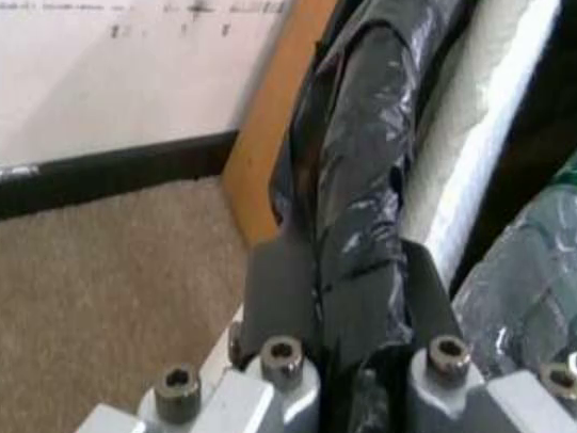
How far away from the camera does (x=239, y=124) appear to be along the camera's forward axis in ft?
2.099

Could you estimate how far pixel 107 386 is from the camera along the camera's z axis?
493mm

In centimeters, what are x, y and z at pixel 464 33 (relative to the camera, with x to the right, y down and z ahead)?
(4.4, -3.4, 13.1)

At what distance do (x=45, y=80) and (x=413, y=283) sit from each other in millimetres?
415

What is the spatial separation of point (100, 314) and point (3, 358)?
0.305ft

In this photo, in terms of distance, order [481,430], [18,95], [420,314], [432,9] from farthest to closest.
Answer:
[18,95], [432,9], [420,314], [481,430]

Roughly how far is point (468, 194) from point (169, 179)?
0.535m

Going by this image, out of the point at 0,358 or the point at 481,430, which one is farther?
the point at 0,358

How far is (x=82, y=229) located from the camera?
550 mm

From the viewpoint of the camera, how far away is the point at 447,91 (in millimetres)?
129

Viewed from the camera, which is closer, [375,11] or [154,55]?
[375,11]

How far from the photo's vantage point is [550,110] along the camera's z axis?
0.592 feet

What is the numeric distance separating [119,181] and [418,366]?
0.532 m

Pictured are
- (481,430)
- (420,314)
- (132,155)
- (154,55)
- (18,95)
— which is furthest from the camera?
(132,155)

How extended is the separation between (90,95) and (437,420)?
458 millimetres

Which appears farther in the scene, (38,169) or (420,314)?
(38,169)

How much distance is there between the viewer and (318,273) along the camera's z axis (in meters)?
0.107

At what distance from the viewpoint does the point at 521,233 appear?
149 mm

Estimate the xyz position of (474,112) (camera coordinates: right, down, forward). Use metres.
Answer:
(0.044, -0.019, 0.125)

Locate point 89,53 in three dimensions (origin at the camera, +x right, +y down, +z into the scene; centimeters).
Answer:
(-17.2, -10.5, 44.7)

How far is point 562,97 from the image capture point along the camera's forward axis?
17.9 centimetres

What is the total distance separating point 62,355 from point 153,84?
214mm

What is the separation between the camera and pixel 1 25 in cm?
38.4
